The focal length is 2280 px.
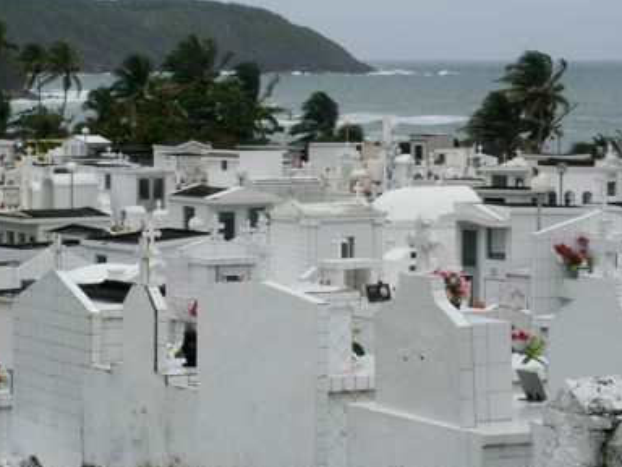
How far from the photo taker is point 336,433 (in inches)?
615

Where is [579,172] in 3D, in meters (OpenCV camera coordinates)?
(6.75, -1.53, 57.53)

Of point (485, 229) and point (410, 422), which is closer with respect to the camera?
point (410, 422)

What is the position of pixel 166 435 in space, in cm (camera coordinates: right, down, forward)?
(-111, 155, 1751)

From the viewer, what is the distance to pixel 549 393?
48.2ft

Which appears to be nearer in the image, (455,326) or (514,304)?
(455,326)

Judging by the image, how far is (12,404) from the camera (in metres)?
20.0

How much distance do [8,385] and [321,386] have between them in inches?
221

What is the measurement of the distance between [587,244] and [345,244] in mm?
10647

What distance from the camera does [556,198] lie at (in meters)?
50.8

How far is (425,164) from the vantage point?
68.8 m

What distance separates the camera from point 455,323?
46.9 feet

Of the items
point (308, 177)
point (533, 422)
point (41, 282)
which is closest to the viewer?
point (533, 422)

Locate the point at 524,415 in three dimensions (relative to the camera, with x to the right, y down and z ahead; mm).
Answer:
(1356, 1160, 14564)

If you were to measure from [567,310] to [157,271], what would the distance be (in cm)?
1149

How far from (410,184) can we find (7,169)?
1968cm

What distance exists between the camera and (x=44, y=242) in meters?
47.4

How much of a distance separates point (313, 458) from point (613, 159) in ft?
146

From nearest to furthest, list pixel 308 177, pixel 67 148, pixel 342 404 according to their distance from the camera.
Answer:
pixel 342 404 → pixel 308 177 → pixel 67 148

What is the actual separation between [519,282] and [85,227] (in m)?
24.1

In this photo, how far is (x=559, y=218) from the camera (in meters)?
36.0

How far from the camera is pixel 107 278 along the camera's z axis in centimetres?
2767

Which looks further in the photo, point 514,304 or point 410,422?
point 514,304
